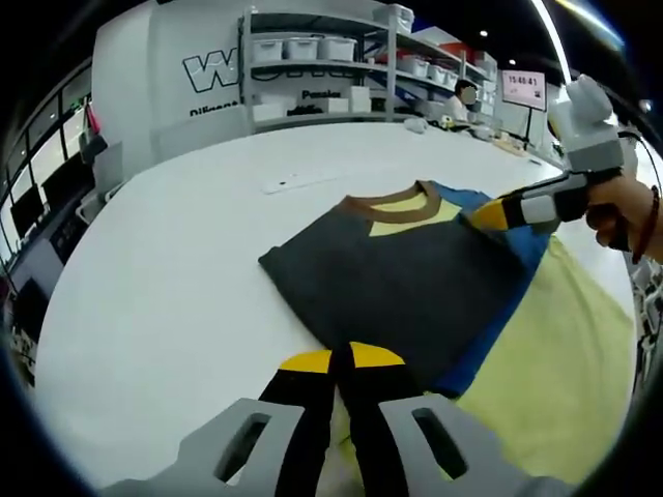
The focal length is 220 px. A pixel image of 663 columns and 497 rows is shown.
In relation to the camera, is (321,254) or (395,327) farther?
(321,254)

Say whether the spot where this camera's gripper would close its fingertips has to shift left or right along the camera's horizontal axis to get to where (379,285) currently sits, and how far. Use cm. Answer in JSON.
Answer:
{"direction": "right", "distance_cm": 3.4}

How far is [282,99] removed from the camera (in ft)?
5.708

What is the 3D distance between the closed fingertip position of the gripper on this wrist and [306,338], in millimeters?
18

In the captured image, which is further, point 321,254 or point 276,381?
point 321,254

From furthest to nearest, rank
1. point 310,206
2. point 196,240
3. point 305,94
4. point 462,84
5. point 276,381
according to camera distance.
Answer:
point 305,94, point 462,84, point 310,206, point 196,240, point 276,381

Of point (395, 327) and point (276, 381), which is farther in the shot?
point (395, 327)

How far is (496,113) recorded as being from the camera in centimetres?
296.7

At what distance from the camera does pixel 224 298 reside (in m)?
0.152

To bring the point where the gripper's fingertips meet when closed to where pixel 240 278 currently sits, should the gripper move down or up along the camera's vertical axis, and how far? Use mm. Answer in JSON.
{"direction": "up", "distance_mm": 26}

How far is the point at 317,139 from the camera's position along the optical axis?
581 mm

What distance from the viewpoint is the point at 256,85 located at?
177.9 centimetres

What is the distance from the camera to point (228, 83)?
1.609 m

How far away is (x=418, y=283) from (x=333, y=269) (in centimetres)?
6.5

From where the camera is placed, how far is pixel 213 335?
0.411ft

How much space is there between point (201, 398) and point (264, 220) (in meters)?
0.191

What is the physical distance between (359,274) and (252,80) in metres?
2.568

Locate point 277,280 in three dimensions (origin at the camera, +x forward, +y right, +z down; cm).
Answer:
(15.9, -4.4, 2.4)

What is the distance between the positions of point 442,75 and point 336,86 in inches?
61.90

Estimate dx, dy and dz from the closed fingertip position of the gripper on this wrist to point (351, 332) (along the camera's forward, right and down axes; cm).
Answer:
(0.0, 1.2, 0.0)

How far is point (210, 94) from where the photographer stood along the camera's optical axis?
5.202 ft

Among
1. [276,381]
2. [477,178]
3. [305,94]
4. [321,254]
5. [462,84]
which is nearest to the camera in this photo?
[276,381]

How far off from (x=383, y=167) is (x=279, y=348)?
354 mm

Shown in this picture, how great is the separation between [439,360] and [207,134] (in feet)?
3.321

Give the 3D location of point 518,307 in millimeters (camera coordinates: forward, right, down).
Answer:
(133, 154, 50)

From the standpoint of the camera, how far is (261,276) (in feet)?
0.558

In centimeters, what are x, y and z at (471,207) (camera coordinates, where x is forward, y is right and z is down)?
(25.6, 18.5, -5.5)
